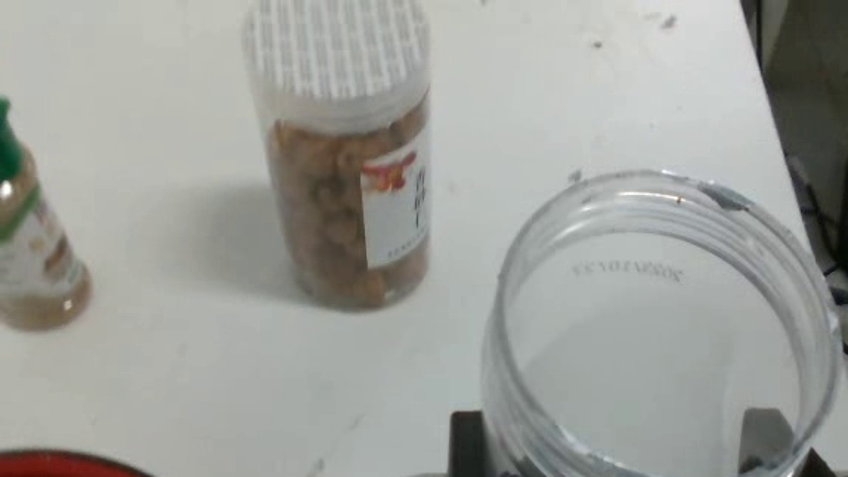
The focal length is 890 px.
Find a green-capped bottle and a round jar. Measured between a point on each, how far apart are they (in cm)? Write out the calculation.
Green-capped bottle: pixel (45, 281), depth ≈ 35.7 cm
Round jar: pixel (340, 70), depth ≈ 29.4 cm
Offset across the image ≈ 14.1 cm
Depth offset = 35.7 − 29.4 = 6.3 cm
Straight-line distance = √(offset across the image² + depth offset²) = √(14.1² + 6.3²) = 15.4 cm
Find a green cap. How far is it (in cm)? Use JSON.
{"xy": [11, 154], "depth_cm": 31.6}
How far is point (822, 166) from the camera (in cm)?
119.2
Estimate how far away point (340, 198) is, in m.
0.33
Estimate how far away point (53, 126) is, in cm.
43.8
